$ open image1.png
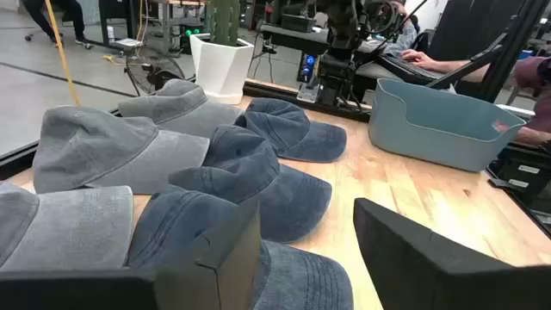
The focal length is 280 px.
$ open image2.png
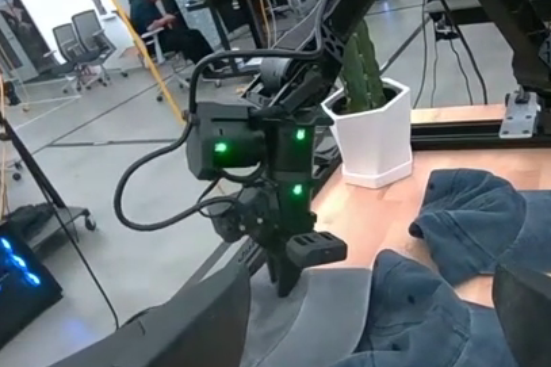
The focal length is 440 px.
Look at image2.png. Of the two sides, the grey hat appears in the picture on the right.
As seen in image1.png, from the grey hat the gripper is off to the right.
